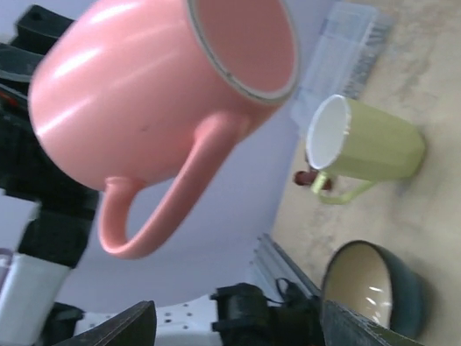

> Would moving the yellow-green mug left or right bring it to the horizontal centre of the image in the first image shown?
Left.
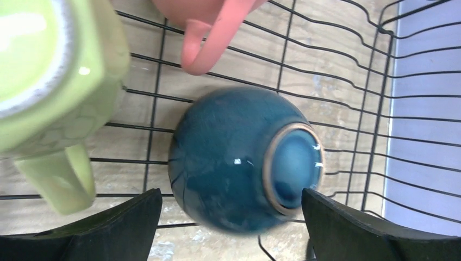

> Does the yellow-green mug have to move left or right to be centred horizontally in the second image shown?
Right.
